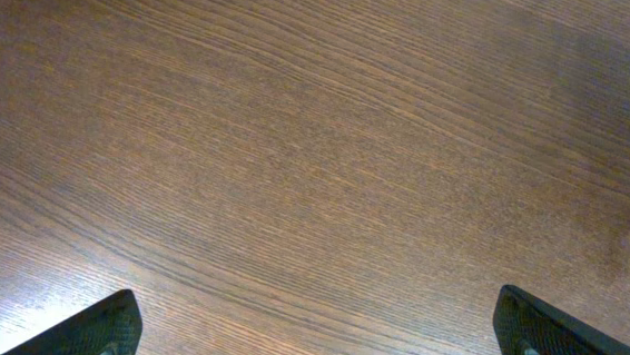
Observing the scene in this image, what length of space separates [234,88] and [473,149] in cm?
17.4

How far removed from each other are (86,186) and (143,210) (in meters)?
0.045

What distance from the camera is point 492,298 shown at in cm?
25.0

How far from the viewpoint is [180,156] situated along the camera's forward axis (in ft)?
0.843

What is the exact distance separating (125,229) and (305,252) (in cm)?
12.9

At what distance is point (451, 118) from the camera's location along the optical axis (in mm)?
253

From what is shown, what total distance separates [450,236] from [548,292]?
8.0 centimetres

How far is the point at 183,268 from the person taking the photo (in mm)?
256

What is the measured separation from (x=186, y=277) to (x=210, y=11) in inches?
7.47

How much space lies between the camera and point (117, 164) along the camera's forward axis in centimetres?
25.8

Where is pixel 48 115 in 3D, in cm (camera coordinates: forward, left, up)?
(26.0, 19.1, 4.5)

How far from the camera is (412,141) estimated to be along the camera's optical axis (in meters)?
0.253

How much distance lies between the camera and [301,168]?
0.836 ft

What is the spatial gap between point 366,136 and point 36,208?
0.791 ft

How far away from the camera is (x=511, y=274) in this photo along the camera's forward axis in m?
0.250

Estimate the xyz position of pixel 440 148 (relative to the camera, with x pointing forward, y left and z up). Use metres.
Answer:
(0.253, -0.088, 0.020)

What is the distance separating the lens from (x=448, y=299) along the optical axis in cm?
25.1

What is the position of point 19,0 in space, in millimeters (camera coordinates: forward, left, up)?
(262, 212, 127)
